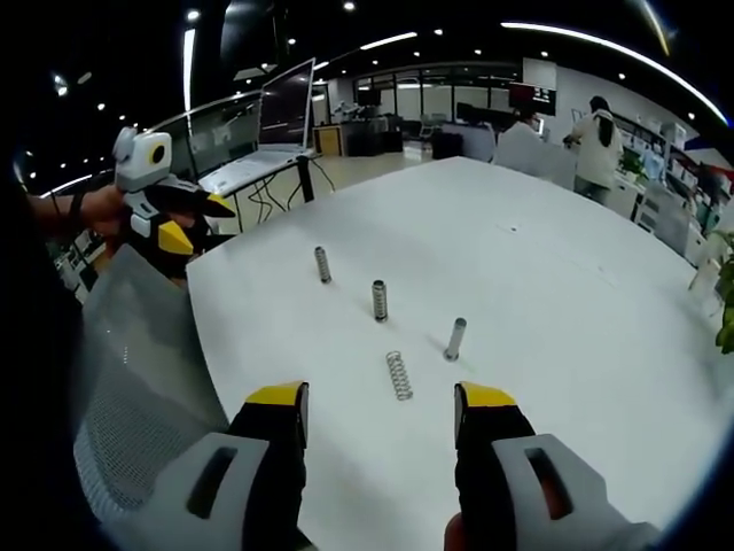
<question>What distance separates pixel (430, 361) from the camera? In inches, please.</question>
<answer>9.9</answer>
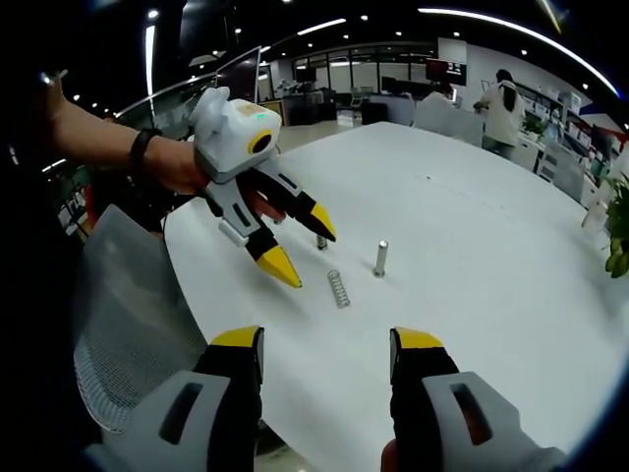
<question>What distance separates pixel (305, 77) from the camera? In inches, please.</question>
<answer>160.4</answer>
